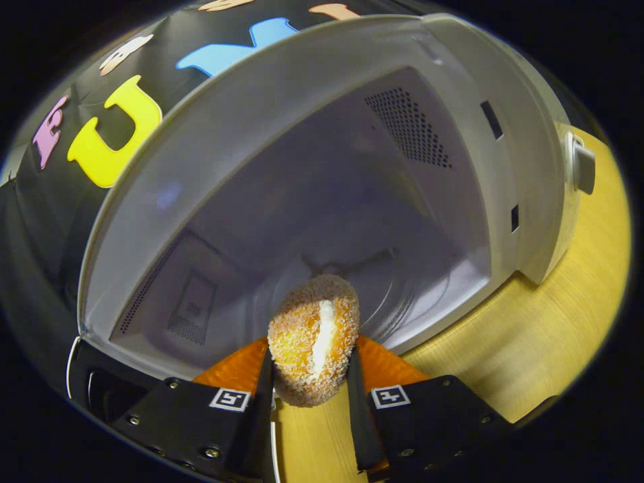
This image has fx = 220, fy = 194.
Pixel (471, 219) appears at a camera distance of 11.6 centimetres.
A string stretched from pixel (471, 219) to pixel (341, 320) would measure 11.0 centimetres.
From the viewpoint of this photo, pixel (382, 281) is 20.8 centimetres away.
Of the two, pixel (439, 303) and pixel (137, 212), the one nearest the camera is pixel (137, 212).
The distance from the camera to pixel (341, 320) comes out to 11.0 centimetres.
